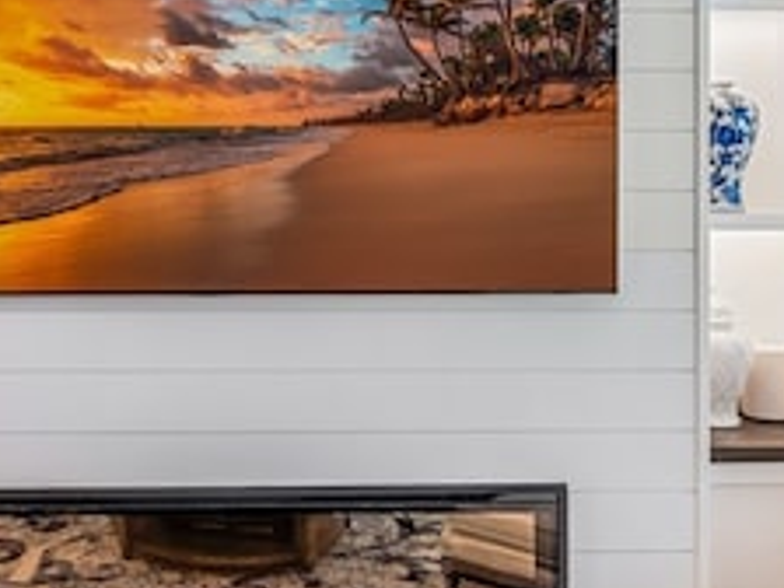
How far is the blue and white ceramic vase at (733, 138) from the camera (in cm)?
290.0
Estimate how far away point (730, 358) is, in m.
2.869
